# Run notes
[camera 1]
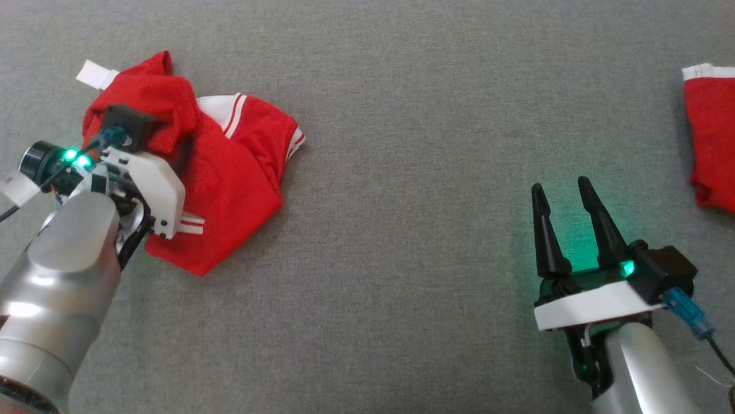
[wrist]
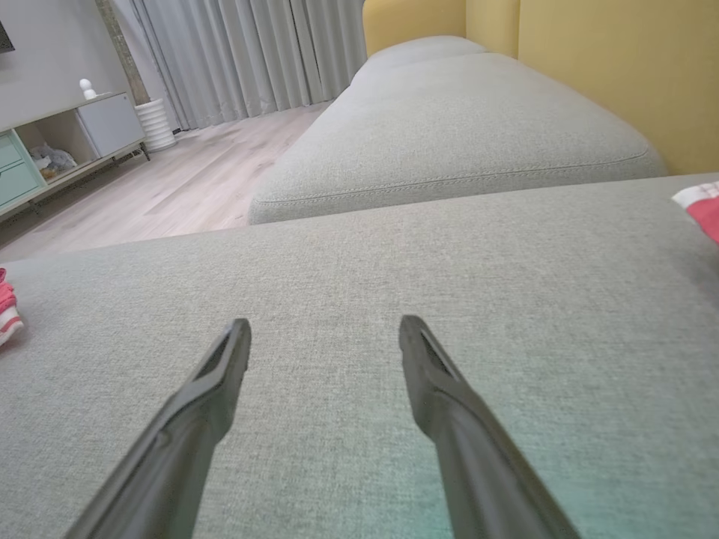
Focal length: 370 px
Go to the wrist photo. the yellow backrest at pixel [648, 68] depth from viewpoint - 0.575 m
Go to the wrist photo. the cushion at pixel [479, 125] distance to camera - 0.548 m
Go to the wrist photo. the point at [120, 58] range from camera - 2.801 m
